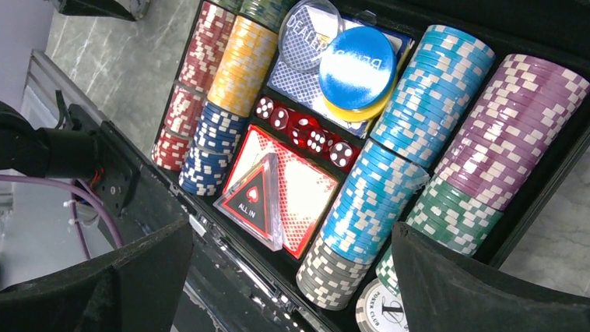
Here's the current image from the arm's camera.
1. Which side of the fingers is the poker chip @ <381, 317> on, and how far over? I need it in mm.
right 52
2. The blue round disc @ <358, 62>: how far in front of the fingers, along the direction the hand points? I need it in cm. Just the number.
10.6
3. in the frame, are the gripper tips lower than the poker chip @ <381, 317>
no
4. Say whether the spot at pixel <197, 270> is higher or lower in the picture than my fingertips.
lower
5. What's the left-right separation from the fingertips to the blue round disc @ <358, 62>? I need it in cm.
right 3.8
